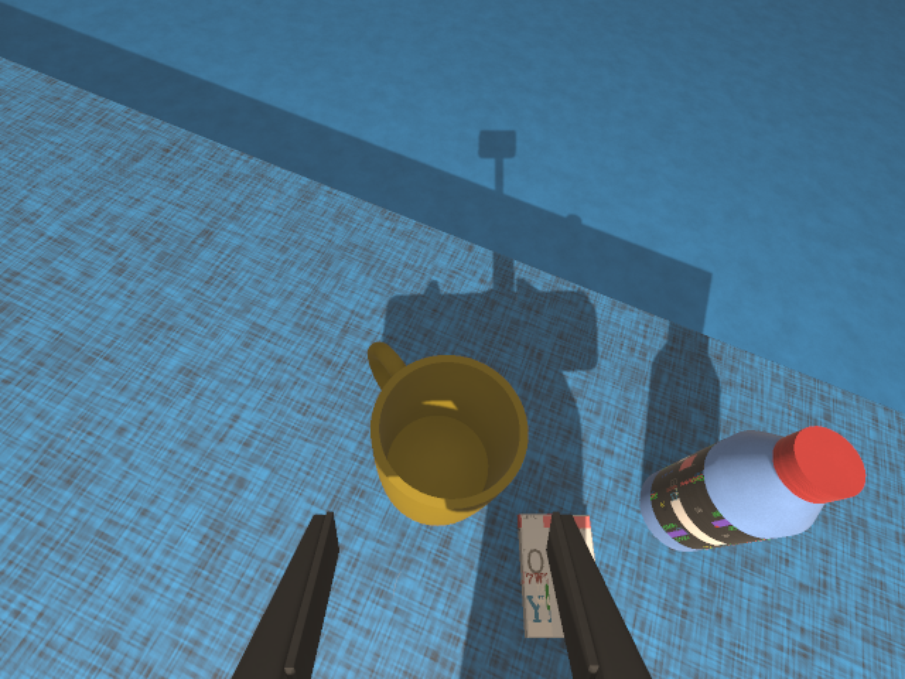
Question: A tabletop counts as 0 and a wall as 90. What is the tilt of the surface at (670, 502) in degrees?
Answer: 90

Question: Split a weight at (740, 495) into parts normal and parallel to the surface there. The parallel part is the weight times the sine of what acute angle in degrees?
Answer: 63

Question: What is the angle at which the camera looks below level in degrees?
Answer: 61

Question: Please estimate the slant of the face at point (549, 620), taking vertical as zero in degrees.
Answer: 90

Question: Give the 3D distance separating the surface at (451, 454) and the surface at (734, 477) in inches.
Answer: 6.1

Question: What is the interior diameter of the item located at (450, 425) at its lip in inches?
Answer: 2.7

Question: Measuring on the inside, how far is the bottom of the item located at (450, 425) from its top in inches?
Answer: 3.0

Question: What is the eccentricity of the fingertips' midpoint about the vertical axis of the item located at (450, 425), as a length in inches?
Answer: 2.4

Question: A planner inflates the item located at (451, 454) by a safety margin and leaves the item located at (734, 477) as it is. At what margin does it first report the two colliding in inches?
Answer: 3.6

